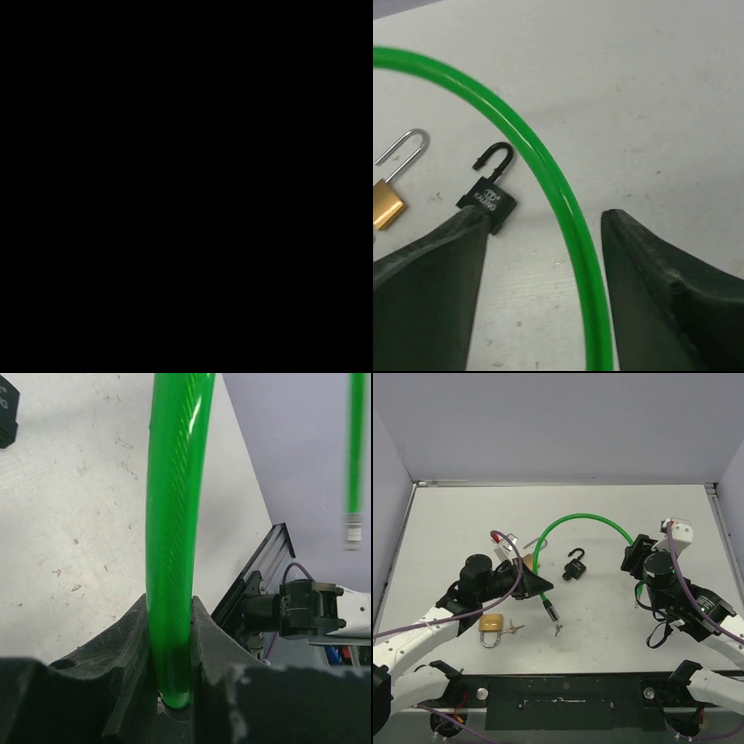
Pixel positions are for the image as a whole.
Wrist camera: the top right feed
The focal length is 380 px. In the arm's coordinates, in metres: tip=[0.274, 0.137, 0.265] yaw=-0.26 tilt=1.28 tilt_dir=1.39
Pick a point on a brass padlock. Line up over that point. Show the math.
Brass padlock: pixel (382, 203)
Spot straight below the gripper: (612, 283)
Error right in the picture ≈ -0.283 m
Error up in the picture ≈ 0.104 m
Picture right, in the arm's axes = (cos(yaw), sin(yaw)) = (cos(-0.26), sin(-0.26)) = (0.966, -0.257)
Picture up, in the arm's axes = (-sin(yaw), cos(yaw)) = (0.257, 0.966)
Move = error right × picture right + error up × picture up = -0.283 × (0.966, -0.257) + 0.104 × (0.257, 0.966) = (-0.247, 0.173) m
Target = tip + move = (0.274, 0.137) + (-0.247, 0.173) = (0.027, 0.310) m
Length of the move = √((-0.247)² + 0.173²) = 0.302 m
Already lined up (within 0.02 m)? 0.302 ≥ 0.02, so no
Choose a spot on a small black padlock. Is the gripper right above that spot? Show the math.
Small black padlock: pixel (488, 200)
Spot straight below the gripper: (612, 283)
Error right in the picture ≈ -0.133 m
Error up in the picture ≈ 0.092 m
Picture right, in the arm's axes = (cos(yaw), sin(yaw)) = (cos(-0.26), sin(-0.26)) = (0.966, -0.257)
Picture up, in the arm's axes = (-sin(yaw), cos(yaw)) = (0.257, 0.966)
Move = error right × picture right + error up × picture up = -0.133 × (0.966, -0.257) + 0.092 × (0.257, 0.966) = (-0.105, 0.123) m
Target = tip + move = (0.274, 0.137) + (-0.105, 0.123) = (0.169, 0.260) m
Length of the move = √((-0.105)² + 0.123²) = 0.162 m
Lined up (within 0.02 m)? 0.162 ≥ 0.02, so no
